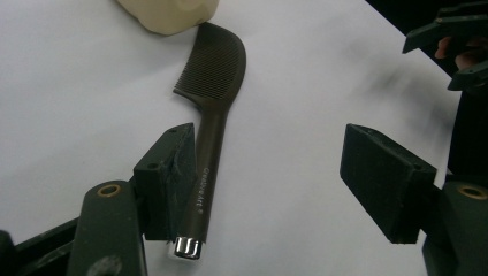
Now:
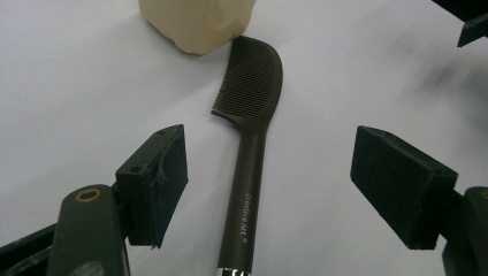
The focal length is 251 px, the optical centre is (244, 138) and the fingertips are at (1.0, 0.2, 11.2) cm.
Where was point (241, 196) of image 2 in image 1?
[199, 170]
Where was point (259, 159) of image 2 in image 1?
[219, 137]
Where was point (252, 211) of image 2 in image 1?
[209, 184]
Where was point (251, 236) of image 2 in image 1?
[207, 208]
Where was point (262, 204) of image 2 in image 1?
[220, 181]
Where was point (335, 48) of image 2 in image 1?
[296, 46]
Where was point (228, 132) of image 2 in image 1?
[189, 110]
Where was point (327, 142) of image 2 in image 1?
[285, 129]
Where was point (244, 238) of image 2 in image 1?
[200, 209]
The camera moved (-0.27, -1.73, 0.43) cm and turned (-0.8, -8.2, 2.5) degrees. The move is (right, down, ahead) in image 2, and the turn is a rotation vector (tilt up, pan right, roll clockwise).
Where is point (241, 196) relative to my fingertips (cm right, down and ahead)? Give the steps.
Match in image 1: (199, 170)
Lens distortion: small
With the camera's turn undone = (199, 170) rotated by (0.8, 8.2, -2.5) degrees = (237, 167)
Disparity in y = 167 - 196 = -29 px
Pixels from centre = 167 - 138 = 29 px
Depth = (focal length · move down - pixels from centre · move ahead) / disparity = (251 · (-1.73) - 29 · 0.43) / (-29) = (-434.23 - 12.47) / (-29) = -446.7 / (-29) = 15.4 cm
Right of the camera = (x - centre x) · depth / focal length = (241 - 244) · 15.4 / 251 = -0.2 cm
Down from the camera = (y - centre y) · depth / focal length = (196 - 138) · 15.4 / 251 = 3.6 cm
From the fingertips = (right, down, depth) - fingertips = (-0.2, 3.6, 15.4) - (1.0, 0.2, 11.2) = (-1.2, 3.4, 4.2) cm
Between the fingers? no
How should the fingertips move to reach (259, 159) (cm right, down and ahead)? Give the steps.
Match in image 1: (219, 137)
Lens distortion: small
With the camera's turn undone = (219, 137) rotated by (0.8, 8.2, -2.5) degrees = (255, 134)
Disparity in y = 134 - 159 = -25 px
Pixels from centre = 134 - 138 = -4 px
Depth = (focal length · move down - pixels from centre · move ahead) / disparity = (251 · (-1.73) - (-4) · 0.43) / (-25) = (-434.23 - (-1.72)) / (-25) = -432.51 / (-25) = 17.3 cm
Right of the camera = (x - centre x) · depth / focal length = (259 - 244) · 17.3 / 251 = 1.0 cm
Down from the camera = (y - centre y) · depth / focal length = (159 - 138) · 17.3 / 251 = 1.4 cm
From the fingertips = (right, down, depth) - fingertips = (1.0, 1.4, 17.3) - (1.0, 0.2, 11.2) = (0.0, 1.2, 6.1) cm
Between the fingers? no
